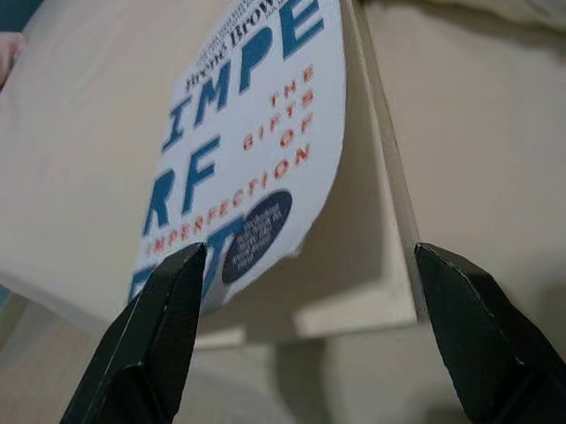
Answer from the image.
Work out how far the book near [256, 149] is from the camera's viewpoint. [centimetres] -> 14.2
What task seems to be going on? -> The gripper seems to be about to pick up a book, or has just let go of it.
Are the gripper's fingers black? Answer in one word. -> Yes
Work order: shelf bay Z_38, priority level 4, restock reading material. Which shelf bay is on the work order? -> The work order lists shelf bay Z_38.
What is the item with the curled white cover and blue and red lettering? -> A paperback book
